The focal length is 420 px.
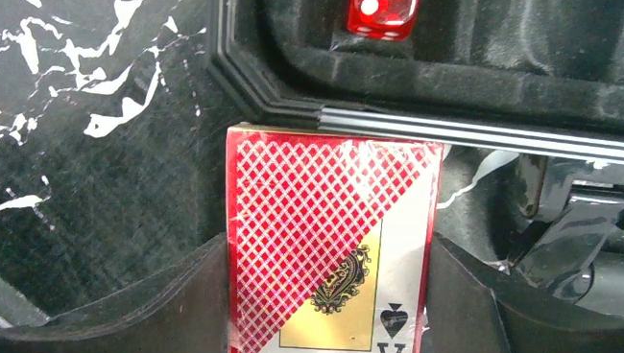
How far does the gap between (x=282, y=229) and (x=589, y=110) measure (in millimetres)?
87

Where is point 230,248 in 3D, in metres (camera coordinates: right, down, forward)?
(-0.024, 0.022, 0.127)

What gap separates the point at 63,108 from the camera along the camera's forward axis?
0.149m

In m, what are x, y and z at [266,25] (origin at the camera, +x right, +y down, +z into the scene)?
(-0.011, -0.037, 0.103)

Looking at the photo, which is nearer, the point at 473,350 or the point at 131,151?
the point at 473,350

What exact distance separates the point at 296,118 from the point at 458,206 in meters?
0.081

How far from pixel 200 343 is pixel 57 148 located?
9.5cm

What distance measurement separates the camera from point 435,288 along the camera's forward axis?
11.9 cm

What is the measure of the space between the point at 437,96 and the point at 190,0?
0.088m

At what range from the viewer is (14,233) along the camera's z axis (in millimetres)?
161

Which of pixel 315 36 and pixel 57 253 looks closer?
pixel 315 36

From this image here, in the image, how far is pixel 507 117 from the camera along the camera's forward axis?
9.9 centimetres

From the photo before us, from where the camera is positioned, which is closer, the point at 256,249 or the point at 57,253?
the point at 256,249

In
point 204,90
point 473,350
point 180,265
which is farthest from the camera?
point 204,90

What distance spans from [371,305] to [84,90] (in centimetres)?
12.1

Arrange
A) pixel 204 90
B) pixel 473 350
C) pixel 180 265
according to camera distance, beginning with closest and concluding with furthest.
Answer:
pixel 473 350
pixel 180 265
pixel 204 90

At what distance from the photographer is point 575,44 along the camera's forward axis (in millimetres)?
116

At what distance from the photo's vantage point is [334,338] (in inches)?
5.13

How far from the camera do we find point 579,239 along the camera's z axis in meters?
0.113

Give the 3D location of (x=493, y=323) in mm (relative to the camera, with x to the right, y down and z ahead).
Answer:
(35, 28, 76)

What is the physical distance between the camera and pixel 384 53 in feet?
0.408

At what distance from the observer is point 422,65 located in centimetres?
10.1

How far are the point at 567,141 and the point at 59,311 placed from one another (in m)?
0.186
